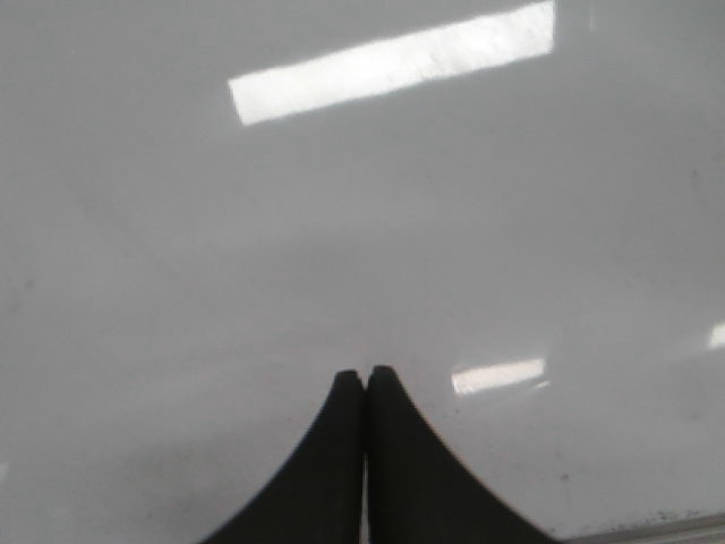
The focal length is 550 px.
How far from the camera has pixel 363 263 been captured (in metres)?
0.186

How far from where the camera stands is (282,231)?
0.622 feet

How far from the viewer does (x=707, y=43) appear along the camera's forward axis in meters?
0.189

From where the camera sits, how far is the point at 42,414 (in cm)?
18.6

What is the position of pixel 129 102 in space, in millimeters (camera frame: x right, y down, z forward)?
(-86, -57, 202)

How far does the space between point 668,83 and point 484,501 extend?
0.172m

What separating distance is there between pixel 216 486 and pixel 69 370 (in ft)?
0.208

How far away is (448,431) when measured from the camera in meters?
0.175

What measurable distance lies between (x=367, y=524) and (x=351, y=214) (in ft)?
0.352

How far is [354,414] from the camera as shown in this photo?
0.092 m

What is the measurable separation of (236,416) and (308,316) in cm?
4.0

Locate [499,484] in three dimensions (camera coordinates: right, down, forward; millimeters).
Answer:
(40, 69, 171)

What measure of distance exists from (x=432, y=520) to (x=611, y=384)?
12.9 cm

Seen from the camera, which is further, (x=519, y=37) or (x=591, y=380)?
(x=519, y=37)

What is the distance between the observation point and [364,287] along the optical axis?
18.5 centimetres

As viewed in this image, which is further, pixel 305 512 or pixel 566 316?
pixel 566 316

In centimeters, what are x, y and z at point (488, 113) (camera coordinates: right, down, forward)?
(4.2, -5.0, 19.1)

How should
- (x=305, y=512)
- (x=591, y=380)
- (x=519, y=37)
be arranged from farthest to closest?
1. (x=519, y=37)
2. (x=591, y=380)
3. (x=305, y=512)

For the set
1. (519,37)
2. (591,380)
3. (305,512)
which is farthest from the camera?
(519,37)

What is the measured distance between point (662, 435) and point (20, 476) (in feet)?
0.670

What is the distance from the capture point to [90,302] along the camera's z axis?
191 millimetres

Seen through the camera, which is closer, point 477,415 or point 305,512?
point 305,512

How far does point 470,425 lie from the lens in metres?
0.175
